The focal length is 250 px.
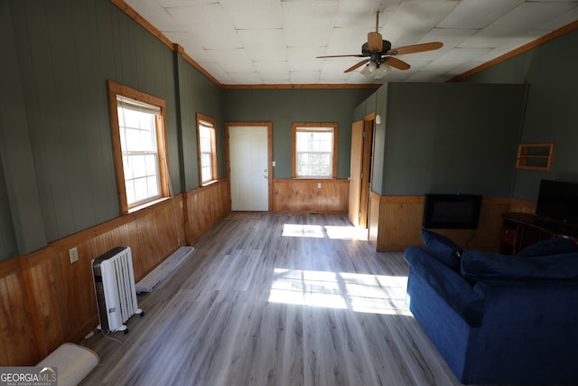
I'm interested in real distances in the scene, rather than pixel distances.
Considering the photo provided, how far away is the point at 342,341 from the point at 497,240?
131 inches

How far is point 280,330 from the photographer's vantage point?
2.20m

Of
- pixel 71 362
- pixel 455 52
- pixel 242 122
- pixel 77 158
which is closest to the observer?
pixel 71 362

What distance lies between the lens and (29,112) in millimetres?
1665

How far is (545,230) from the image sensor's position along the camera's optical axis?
270 cm

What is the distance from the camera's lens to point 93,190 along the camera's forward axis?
221cm

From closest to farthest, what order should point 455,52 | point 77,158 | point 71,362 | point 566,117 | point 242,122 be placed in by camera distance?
point 71,362 → point 77,158 → point 566,117 → point 455,52 → point 242,122

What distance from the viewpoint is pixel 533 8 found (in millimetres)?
2600

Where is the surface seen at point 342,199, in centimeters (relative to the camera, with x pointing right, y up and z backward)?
(133, -16, -614)

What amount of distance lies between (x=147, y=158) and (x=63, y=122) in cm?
130

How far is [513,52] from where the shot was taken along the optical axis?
3.71 meters

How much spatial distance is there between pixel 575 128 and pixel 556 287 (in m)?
2.61

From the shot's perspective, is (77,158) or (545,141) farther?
(545,141)

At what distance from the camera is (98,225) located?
7.43ft

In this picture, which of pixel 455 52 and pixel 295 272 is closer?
pixel 295 272

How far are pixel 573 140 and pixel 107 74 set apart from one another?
16.8ft

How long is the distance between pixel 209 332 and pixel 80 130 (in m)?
2.04

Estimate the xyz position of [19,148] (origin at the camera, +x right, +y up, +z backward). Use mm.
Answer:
(-1703, 280, -1564)

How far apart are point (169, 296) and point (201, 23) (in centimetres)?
317

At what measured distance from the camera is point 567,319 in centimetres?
150

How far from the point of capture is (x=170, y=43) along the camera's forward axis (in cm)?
352

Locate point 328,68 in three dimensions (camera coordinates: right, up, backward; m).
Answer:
(0.72, 2.27, -4.52)

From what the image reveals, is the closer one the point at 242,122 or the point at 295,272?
the point at 295,272
